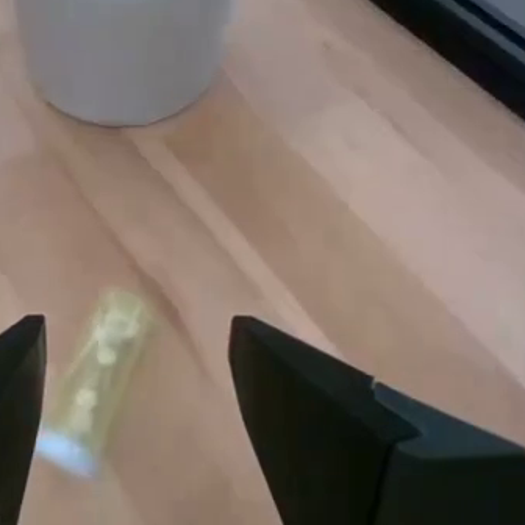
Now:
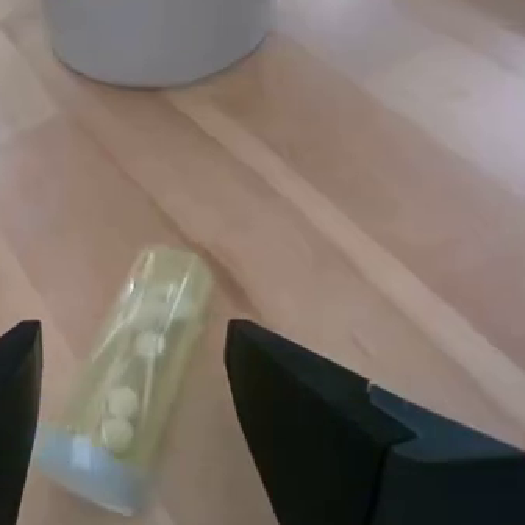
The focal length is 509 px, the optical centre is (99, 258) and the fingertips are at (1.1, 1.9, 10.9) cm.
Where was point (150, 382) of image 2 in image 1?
[107, 383]
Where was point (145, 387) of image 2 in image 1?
[103, 387]
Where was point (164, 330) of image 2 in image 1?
[117, 347]
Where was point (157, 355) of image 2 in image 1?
[111, 364]
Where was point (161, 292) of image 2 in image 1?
[118, 318]
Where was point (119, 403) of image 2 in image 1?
[84, 399]
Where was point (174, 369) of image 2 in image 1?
[124, 374]
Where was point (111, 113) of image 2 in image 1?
[80, 148]
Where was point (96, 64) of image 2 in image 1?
[70, 101]
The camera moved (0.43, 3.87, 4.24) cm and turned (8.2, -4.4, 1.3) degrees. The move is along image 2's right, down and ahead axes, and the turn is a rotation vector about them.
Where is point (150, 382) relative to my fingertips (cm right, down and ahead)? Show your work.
Same point in image 1: (107, 383)
Lens distortion: small
Without the rotation = (107, 383) rotated by (-8.2, 4.4, -1.3) degrees = (151, 464)
Disparity in y = 464 - 382 = 82 px
Pixels from centre = 464 - 258 = 206 px
Depth = (focal length * move down - pixels from centre * move ahead) / disparity = (509 * 3.87 - 206 * 4.24) / 82 = (1969.83 - 873.44) / 82 = 1096.39 / 82 = 13.4 cm
Right of the camera = (x - centre x) * depth / focal length = (150 - 99) * 13.4 / 509 = 1.3 cm
Down from the camera = (y - centre y) * depth / focal length = (382 - 258) * 13.4 / 509 = 3.3 cm
Offset = (right, down, depth) - fingertips = (1.3, 3.3, 13.4) - (1.1, 1.9, 10.9) = (0.2, 1.4, 2.5) cm
If I closed now, would that point be between the fingertips? no
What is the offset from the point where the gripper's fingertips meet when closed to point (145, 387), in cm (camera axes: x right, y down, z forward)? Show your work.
Same point in image 1: (103, 387)
Lens distortion: small
Without the rotation = (103, 387) rotated by (-8.2, 4.4, -1.3) degrees = (147, 468)
Disparity in y = 468 - 387 = 81 px
Pixels from centre = 468 - 258 = 210 px
Depth = (focal length * move down - pixels from centre * move ahead) / disparity = (509 * 3.87 - 210 * 4.24) / 81 = (1969.83 - 890.4) / 81 = 1079.43 / 81 = 13.3 cm
Right of the camera = (x - centre x) * depth / focal length = (145 - 99) * 13.3 / 509 = 1.2 cm
Down from the camera = (y - centre y) * depth / focal length = (387 - 258) * 13.3 / 509 = 3.4 cm
Offset = (right, down, depth) - fingertips = (1.2, 3.4, 13.3) - (1.1, 1.9, 10.9) = (0.1, 1.5, 2.4) cm
If I closed now, would that point be between the fingertips? no
